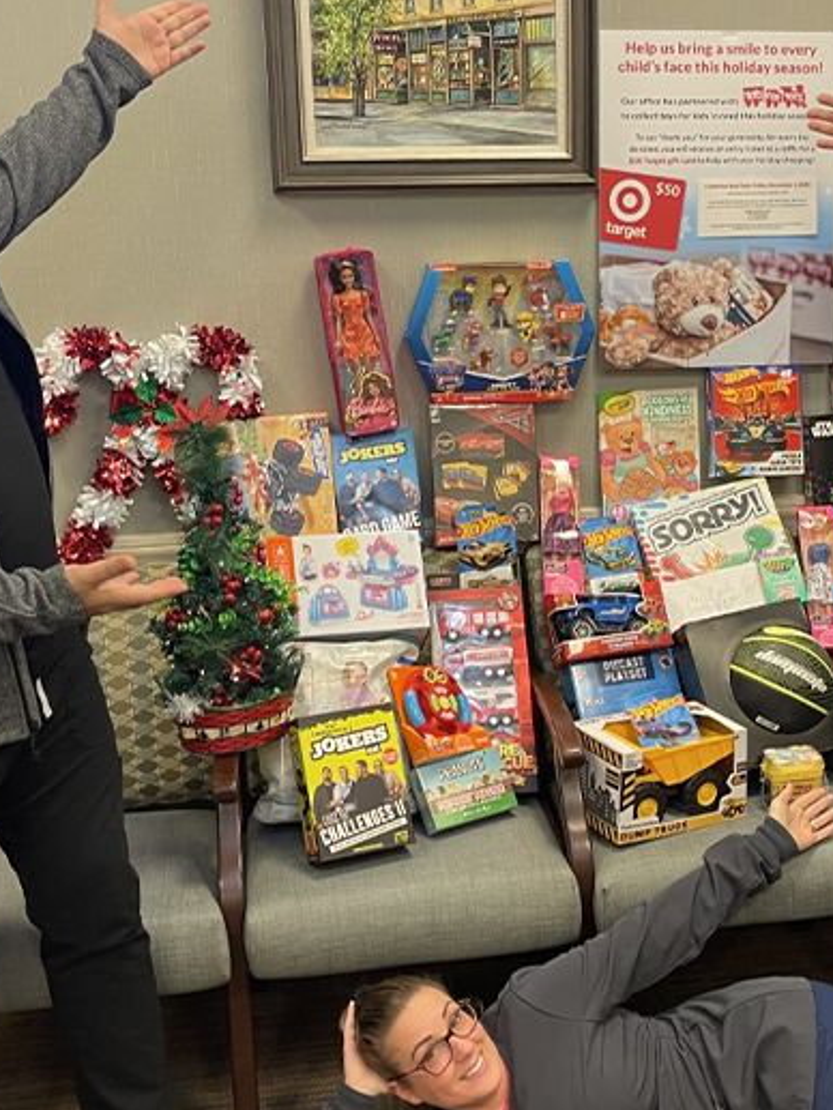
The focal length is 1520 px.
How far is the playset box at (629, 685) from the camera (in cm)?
295.5
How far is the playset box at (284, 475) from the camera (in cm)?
298.4
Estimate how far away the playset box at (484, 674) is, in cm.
294.5
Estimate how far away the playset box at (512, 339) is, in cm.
301.2
